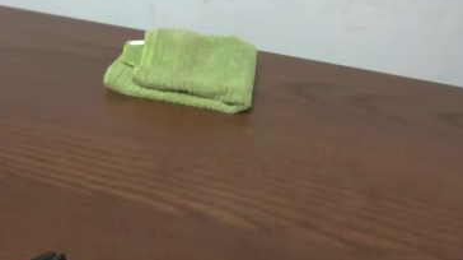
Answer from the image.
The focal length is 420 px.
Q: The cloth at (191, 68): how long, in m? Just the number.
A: 0.160
